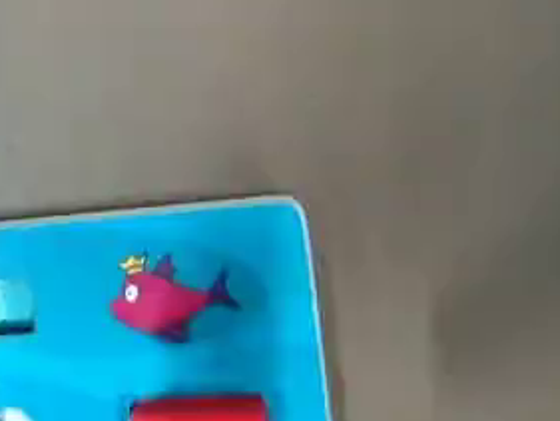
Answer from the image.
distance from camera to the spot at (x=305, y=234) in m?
0.176 m or so.
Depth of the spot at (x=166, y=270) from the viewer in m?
Its depth is about 0.181 m.
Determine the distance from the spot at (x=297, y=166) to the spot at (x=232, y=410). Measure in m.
roughly 0.060 m
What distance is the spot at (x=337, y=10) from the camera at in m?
I'd say 0.165 m.
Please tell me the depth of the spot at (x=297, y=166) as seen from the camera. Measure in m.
0.175 m or so.
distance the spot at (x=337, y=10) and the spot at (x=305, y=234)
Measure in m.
Roughly 0.050 m in a straight line.
